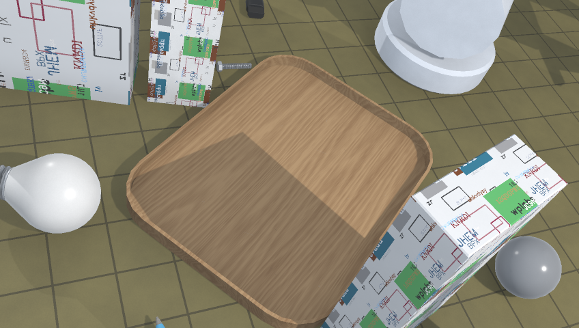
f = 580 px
Prompt: The ball at (528, 267) is how far from the camera?
Response: The distance from the camera to the ball at (528, 267) is 46.5 cm.

Prompt: I'm wondering how far the ball at (528, 267) is from the bolt at (232, 65).
Response: In the real scene, the bolt at (232, 65) and the ball at (528, 267) are separated by 33.1 cm, point to point.

Prompt: Seen from the camera, which is farther off, the bolt at (232, 65) or the box at (446, 237)?
Response: From the camera's viewpoint, the farther of the bolt at (232, 65) and the box at (446, 237) is the bolt.

Prompt: Estimate the distance from the camera to the plug at (255, 8).
Response: The plug at (255, 8) has a depth from the camera of 64.2 cm.

Prompt: Checking: how far is the spot at pixel (175, 31) from my camera right now?
Response: Measured from the camera, the spot at pixel (175, 31) is 47.6 cm away.

Prompt: Compute the norm of the vector from the plug at (255, 8) to the box at (446, 237).
Response: A string stretched from the plug at (255, 8) to the box at (446, 237) would measure 42.5 cm.

Prompt: For this image, determine the depth of the spot at pixel (99, 51).
Response: The range from the camera to the spot at pixel (99, 51) is 48.1 cm.

